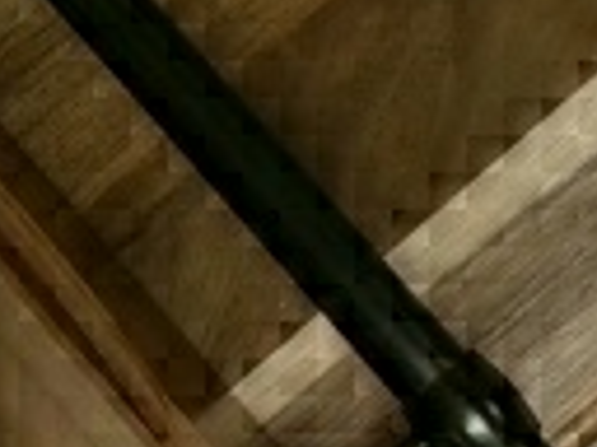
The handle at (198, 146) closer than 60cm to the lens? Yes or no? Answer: yes
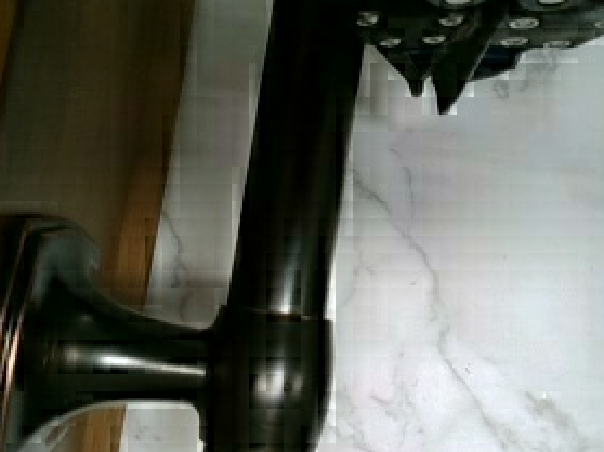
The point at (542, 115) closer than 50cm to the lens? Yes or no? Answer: yes
